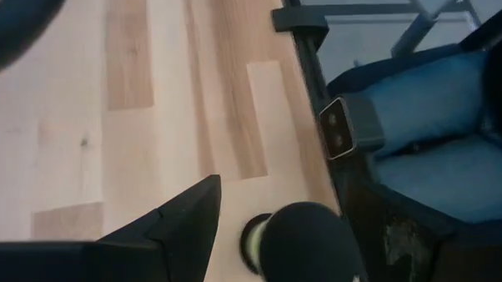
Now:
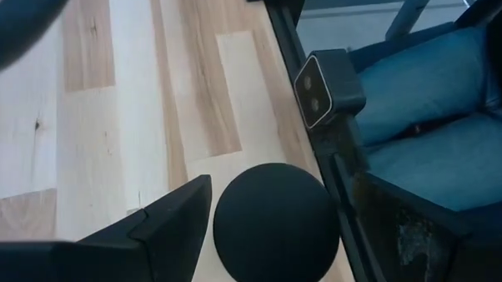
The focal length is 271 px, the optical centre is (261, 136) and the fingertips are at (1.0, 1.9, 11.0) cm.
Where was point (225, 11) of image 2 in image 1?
[255, 39]
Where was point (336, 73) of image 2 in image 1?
[360, 116]
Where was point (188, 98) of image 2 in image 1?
[219, 122]
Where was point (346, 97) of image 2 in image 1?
[368, 138]
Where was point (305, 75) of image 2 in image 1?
[330, 112]
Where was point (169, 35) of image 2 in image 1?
[203, 62]
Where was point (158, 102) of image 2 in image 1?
[193, 124]
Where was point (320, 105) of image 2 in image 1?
[343, 141]
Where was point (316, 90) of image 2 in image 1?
[340, 127]
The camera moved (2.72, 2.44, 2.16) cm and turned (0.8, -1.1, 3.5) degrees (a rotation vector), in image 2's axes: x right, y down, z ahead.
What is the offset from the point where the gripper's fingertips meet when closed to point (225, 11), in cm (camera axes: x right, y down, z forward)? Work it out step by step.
In image 1: (255, 39)
Lens distortion: small
Without the rotation = (255, 39) rotated by (-0.8, 1.1, -3.5) degrees = (254, 44)
Disparity in y = 44 − 11 = 33 px
Pixels from centre = 44 − 136 = -92 px
Depth = (focal length × move down − pixels from centre × move ahead) ÷ disparity = (271 × 2.44 − (-92) × 2.16) ÷ 33 = (661.24 − (-198.72)) ÷ 33 = 859.96 ÷ 33 = 26.1 cm
Right of the camera ≈ -3.4 cm
Down from the camera ≈ -12.2 cm
From the fingertips = (right, down, depth) − fingertips = (-3.4, -12.2, 26.1) − (1.0, 1.9, 11.0) = (-4.4, -14.1, 15.1) cm
Between the fingers? no
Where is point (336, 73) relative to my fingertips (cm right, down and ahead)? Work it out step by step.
In image 1: (360, 116)
Lens distortion: small
Without the rotation = (360, 116) rotated by (-0.8, 1.1, -3.5) degrees = (365, 113)
Disparity in y = 113 − 73 = 40 px
Pixels from centre = 113 − 136 = -23 px
Depth = (focal length × move down − pixels from centre × move ahead) ÷ disparity = (271 × 2.44 − (-23) × 2.16) ÷ 40 = (661.24 − (-49.68)) ÷ 40 = 710.92 ÷ 40 = 17.8 cm
Right of the camera = (x − centre x) × depth ÷ focal length = (336 − 261) × 17.8 ÷ 271 = 4.9 cm
Down from the camera = (y − centre y) × depth ÷ focal length = (73 − 136) × 17.8 ÷ 271 = -4.1 cm
From the fingertips = (right, down, depth) − fingertips = (4.9, -4.1, 17.8) − (1.0, 1.9, 11.0) = (3.9, -6.0, 6.8) cm
Between the fingers? no
